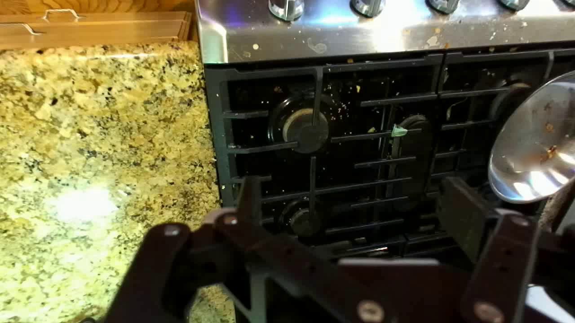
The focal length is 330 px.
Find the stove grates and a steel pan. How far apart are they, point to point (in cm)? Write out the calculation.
Stove grates: at (318, 193), depth ~ 62.7 cm
Steel pan: at (534, 147), depth ~ 65.8 cm
Offset in the image plane ~ 44.1 cm
Depth offset = 65.8 - 62.7 = 3.1 cm
Total distance = sqrt(offset in the image plane**2 + depth offset**2) = sqrt(44.1**2 + 3.1**2) = 44.2 cm
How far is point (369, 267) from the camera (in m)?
0.10
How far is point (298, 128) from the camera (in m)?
0.56
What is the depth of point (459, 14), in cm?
53.4
